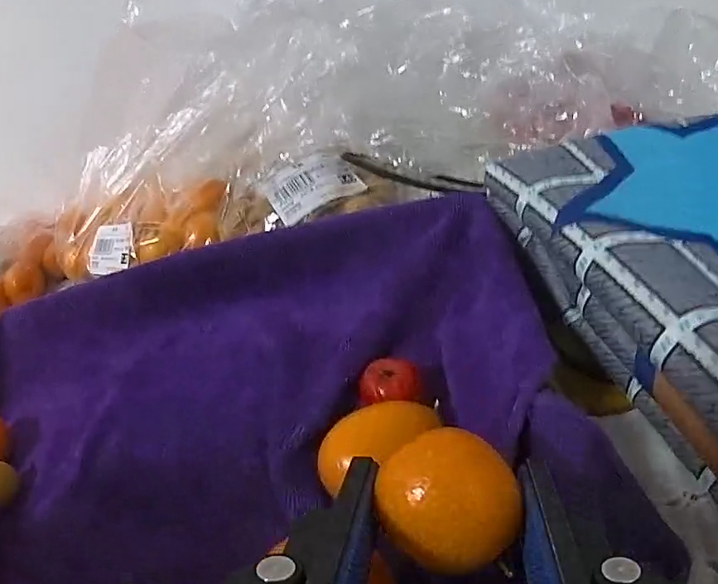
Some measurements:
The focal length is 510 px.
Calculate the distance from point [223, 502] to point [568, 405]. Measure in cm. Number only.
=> 12.6
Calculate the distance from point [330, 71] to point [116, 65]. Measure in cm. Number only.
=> 19.7
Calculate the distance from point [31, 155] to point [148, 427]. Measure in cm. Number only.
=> 36.0
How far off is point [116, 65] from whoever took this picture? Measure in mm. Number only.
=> 366
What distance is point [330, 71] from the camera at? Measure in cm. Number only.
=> 32.5
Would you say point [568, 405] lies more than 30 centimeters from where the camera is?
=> nope
